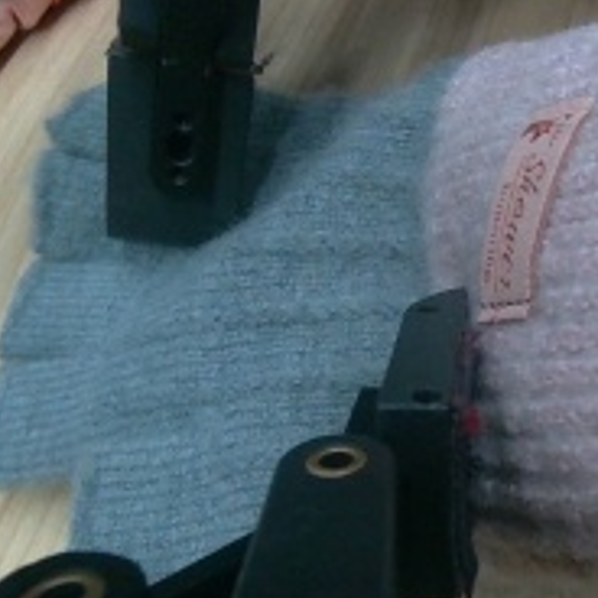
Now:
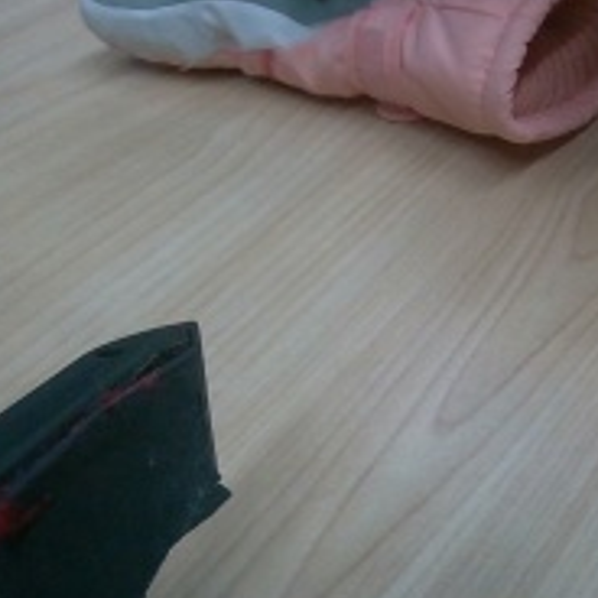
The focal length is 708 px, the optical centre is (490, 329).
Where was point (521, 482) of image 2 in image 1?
out of view
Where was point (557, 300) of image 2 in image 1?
hidden
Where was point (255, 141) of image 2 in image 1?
out of view
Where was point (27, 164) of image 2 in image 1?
out of view
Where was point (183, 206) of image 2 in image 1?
out of view
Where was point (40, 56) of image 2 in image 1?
out of view
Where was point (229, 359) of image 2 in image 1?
out of view
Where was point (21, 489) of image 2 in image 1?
on the gripper
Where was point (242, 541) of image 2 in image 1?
out of view
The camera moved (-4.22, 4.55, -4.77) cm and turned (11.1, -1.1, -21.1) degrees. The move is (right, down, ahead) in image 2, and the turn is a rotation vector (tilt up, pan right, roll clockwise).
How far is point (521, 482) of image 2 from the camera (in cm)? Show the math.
Same point in image 1: out of view, so can't triangulate
Estimated depth ≈ 14.1 cm
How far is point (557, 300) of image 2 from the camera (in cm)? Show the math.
Same point in image 1: hidden, so can't triangulate
Estimated depth ≈ 17.3 cm
